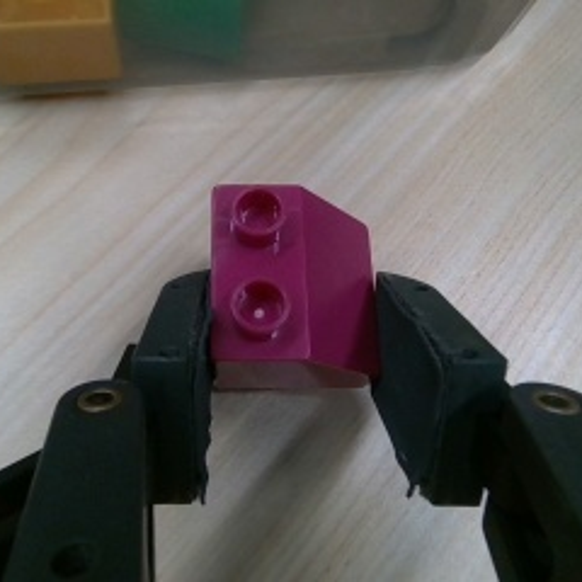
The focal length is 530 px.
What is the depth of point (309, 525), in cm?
10.6
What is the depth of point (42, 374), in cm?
11.4
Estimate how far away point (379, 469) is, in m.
0.110
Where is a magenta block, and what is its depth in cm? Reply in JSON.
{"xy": [294, 340], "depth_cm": 7.9}
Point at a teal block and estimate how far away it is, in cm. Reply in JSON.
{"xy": [195, 27], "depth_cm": 12.3}
